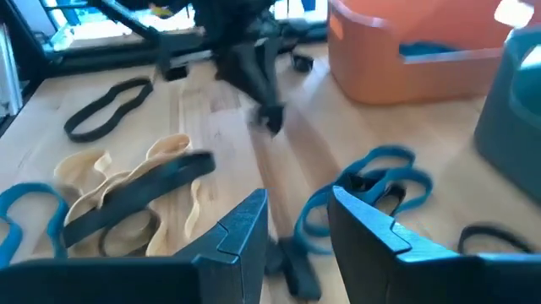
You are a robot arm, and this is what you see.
Estimate depth: point (329, 188).
26.2 centimetres
What's the camera's distance to point (157, 137)?
34.8 centimetres
depth of point (384, 192)
26.0 centimetres
How far is point (157, 137) from point (384, 192)?
27.4 centimetres
Which sits closer to the camera, point (352, 106) or point (479, 234), in this frame?
point (479, 234)
Is point (420, 187) out past 15 centimetres from the camera?
yes
Find the real distance, not the image one, between point (237, 24) and point (329, 188).
18.8 centimetres
How far apart, point to point, are point (352, 106) and point (479, 234)?
21.4 centimetres
